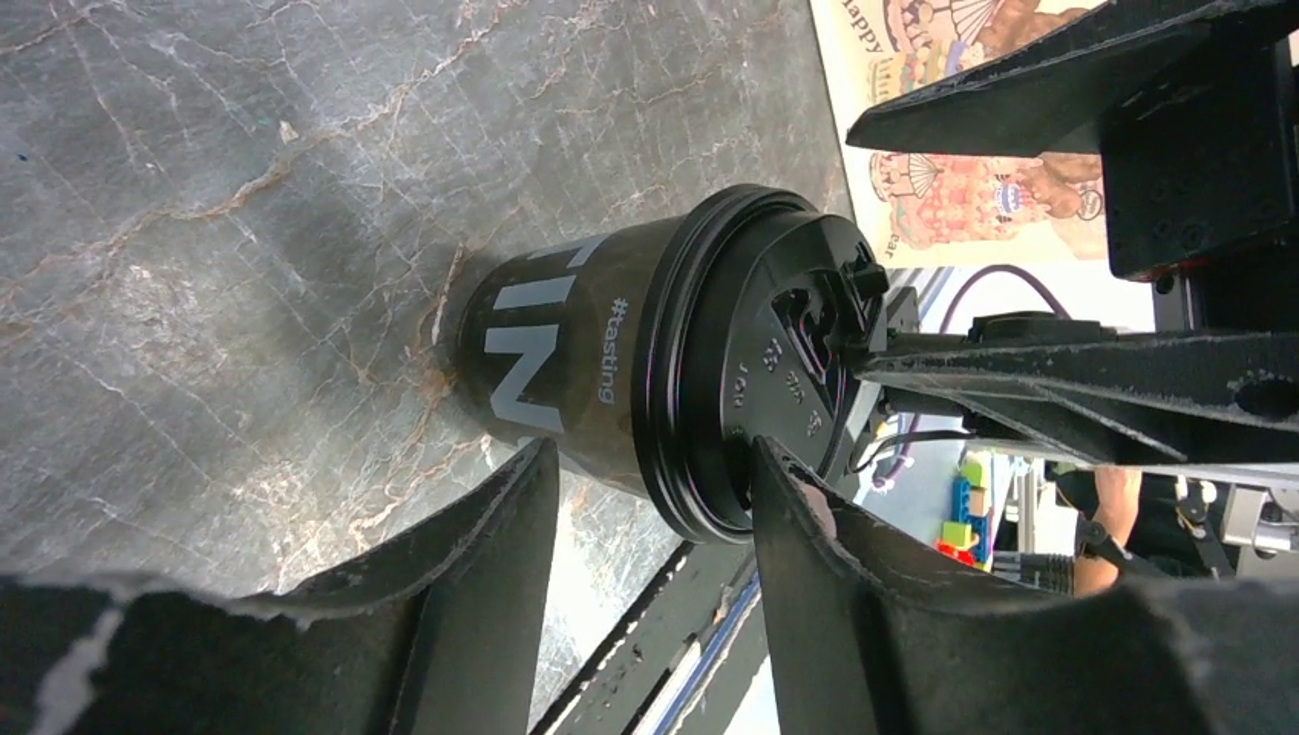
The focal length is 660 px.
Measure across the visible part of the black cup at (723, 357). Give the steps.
Real span ≈ 10.0 cm
Opposite edges: (530, 254), (844, 421)
Apparent span = sqrt((844 - 530)^2 + (421 - 254)^2) = 356 px
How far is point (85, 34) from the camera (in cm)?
12.9
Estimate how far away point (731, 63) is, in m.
0.33
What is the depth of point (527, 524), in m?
0.11
